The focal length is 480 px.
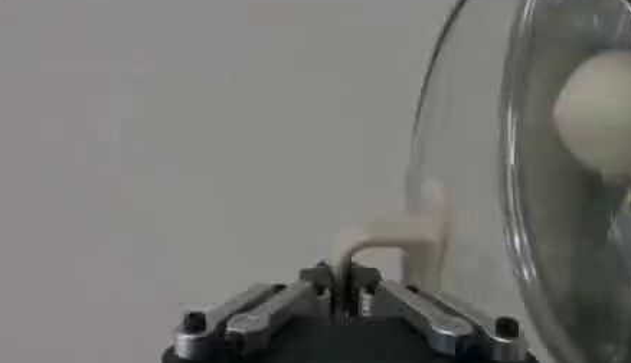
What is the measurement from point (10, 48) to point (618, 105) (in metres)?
0.567

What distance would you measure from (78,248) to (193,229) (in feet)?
0.438

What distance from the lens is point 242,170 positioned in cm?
53.3

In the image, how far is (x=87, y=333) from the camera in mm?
557

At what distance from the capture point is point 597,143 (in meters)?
0.273

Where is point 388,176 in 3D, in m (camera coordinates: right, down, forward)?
(0.082, -0.006, 0.540)

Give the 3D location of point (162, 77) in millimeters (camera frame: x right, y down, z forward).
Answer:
(-168, -115, 513)

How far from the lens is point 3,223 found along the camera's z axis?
53.9 centimetres

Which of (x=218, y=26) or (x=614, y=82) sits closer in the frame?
(x=614, y=82)

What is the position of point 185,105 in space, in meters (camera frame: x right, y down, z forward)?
(-0.144, -0.084, 0.519)

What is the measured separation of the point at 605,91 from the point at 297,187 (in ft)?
1.095

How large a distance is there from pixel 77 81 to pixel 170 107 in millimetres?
106

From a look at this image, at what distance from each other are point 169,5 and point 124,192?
0.213 metres

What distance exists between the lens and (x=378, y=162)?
537mm

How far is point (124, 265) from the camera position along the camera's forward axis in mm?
549

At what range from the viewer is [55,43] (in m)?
0.506

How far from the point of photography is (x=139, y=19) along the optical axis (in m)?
0.502

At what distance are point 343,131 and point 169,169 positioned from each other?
199 millimetres

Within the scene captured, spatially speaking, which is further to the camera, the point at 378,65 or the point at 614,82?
the point at 378,65

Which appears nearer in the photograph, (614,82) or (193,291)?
(614,82)

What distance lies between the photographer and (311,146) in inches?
20.86
